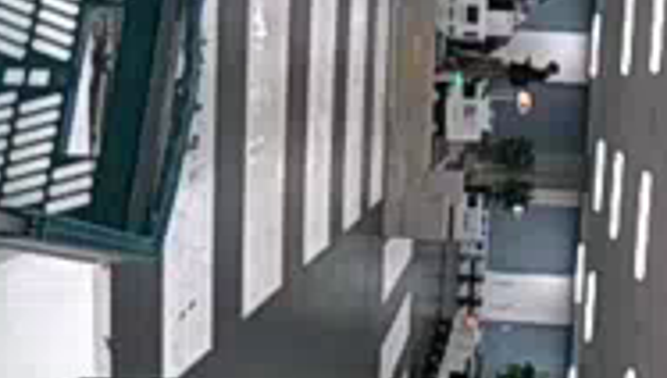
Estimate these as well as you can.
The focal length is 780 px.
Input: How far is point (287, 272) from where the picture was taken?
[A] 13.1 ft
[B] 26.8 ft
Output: A
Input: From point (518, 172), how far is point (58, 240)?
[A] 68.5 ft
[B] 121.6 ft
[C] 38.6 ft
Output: C
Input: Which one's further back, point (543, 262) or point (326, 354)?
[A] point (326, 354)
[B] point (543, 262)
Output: B
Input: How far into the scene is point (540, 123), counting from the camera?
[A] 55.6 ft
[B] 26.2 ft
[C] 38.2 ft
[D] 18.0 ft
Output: C
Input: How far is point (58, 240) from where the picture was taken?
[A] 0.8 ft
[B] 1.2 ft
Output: B
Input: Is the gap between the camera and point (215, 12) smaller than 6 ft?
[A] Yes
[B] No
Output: B
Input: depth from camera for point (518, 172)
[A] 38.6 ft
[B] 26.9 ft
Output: A
